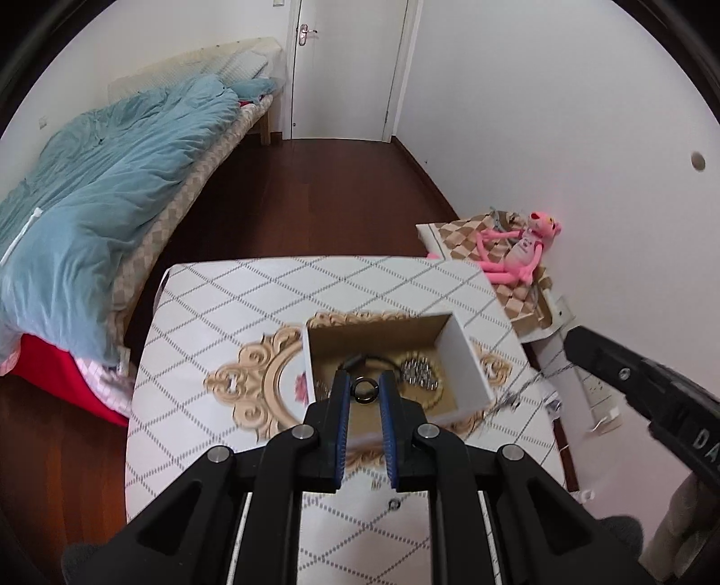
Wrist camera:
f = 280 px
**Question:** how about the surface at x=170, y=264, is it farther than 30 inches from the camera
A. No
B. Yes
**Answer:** B

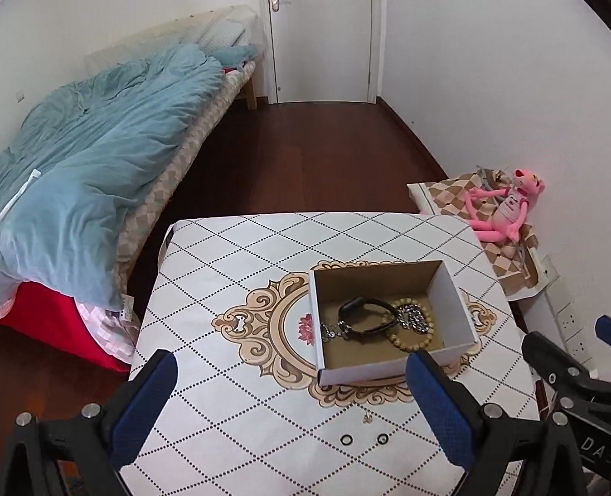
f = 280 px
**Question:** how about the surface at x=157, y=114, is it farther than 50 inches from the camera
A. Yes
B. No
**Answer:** B

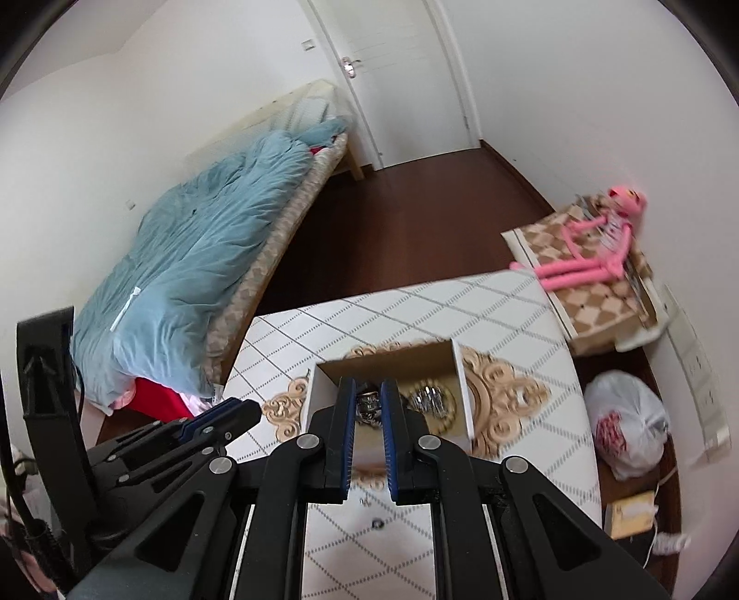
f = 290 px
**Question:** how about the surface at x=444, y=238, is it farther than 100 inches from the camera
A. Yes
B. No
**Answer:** B

